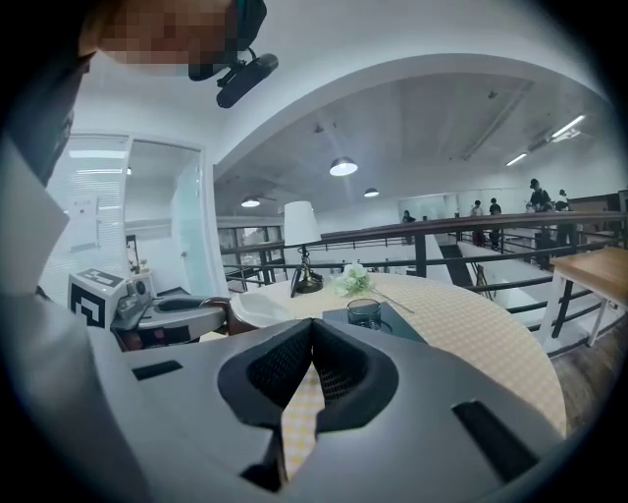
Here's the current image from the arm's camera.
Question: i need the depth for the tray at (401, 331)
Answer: Roughly 0.7 ft

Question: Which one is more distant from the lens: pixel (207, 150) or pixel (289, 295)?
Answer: Pixel (207, 150)

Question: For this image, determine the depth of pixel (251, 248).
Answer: Roughly 5.1 ft

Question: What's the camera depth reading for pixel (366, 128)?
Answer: Roughly 8.8 ft

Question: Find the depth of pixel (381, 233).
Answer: Roughly 2.8 ft

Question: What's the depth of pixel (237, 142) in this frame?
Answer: Roughly 4.6 ft

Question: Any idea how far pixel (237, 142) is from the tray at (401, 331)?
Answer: Roughly 6.8 ft

